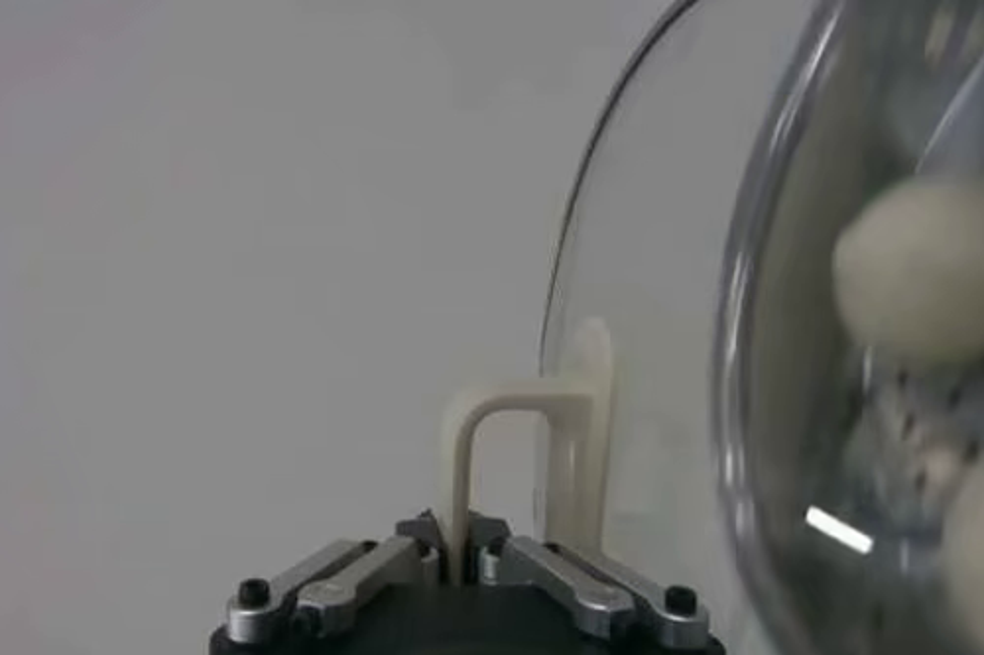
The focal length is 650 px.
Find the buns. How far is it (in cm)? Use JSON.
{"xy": [945, 266], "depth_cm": 23.2}
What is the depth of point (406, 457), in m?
0.580
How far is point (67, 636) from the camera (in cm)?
63.3
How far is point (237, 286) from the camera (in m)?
0.531
